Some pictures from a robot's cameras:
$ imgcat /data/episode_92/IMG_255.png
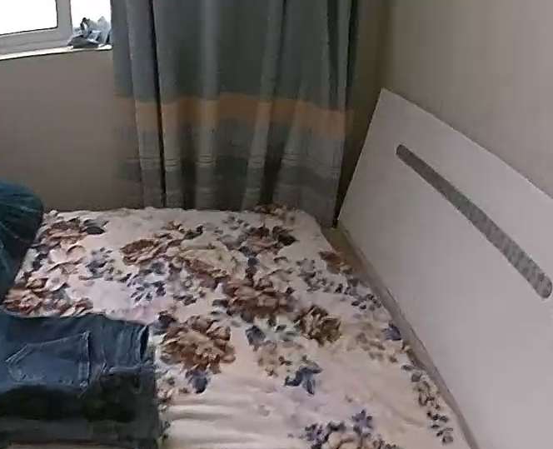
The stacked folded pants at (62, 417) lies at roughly 2.0 ft from the camera.
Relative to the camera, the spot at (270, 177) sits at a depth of 5.6 ft.
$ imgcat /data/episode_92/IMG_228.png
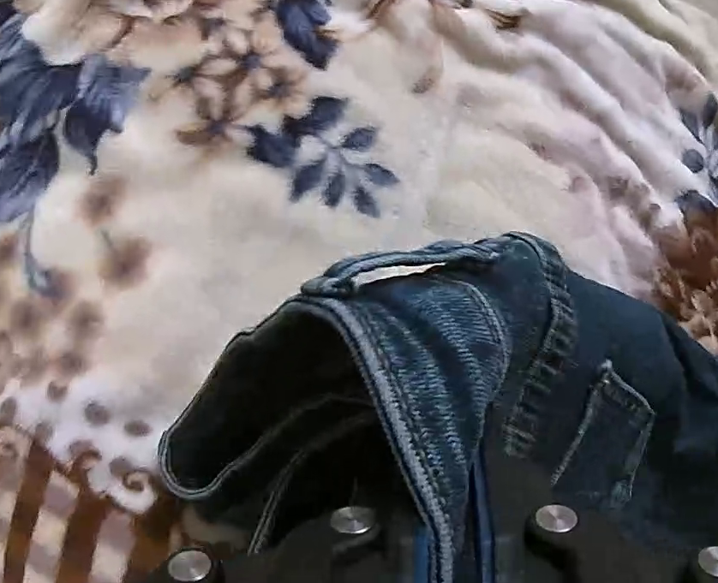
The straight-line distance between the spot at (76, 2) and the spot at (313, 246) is 0.7 ft.
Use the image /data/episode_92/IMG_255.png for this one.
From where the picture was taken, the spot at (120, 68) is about 4.8 ft away.
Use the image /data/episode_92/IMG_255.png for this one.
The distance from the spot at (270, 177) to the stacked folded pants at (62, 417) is 4.0 ft.
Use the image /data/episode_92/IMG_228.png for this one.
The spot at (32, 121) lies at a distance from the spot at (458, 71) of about 0.8 ft.
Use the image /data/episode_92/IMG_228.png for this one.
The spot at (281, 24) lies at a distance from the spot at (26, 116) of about 0.5 ft.
